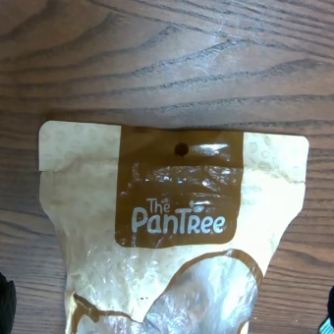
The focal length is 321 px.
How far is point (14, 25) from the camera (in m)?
0.162
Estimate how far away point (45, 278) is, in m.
0.215
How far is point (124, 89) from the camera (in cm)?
17.8
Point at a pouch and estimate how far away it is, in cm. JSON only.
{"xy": [175, 196], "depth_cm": 17.3}
